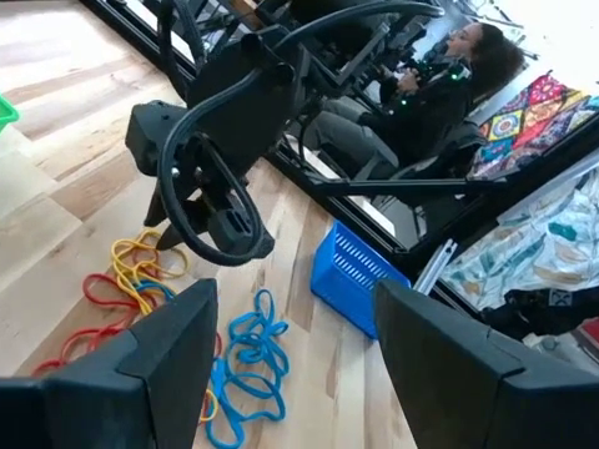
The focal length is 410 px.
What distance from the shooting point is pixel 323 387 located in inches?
17.07

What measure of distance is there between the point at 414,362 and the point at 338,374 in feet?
1.335

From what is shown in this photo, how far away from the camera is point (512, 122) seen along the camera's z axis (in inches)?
151.34

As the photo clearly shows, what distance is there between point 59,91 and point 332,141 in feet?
5.438

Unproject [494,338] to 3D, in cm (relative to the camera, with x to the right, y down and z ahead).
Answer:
(3.4, 2.0, 7.4)

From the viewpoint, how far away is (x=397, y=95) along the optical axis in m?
1.948

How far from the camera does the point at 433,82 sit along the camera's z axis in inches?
73.92

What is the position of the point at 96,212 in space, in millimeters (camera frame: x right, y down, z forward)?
(-194, -11, 369)

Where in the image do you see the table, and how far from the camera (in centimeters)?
(68, 162), 38.4 centimeters

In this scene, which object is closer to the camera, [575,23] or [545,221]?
[545,221]

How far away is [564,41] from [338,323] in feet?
14.966

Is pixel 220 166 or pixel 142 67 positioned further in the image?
pixel 142 67

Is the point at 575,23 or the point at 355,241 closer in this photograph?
the point at 355,241

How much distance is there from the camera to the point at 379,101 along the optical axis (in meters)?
2.018

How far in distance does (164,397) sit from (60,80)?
1.688 ft

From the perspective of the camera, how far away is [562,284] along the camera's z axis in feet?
8.116

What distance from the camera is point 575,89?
359.4 cm

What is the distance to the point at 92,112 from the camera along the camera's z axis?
45.9 cm
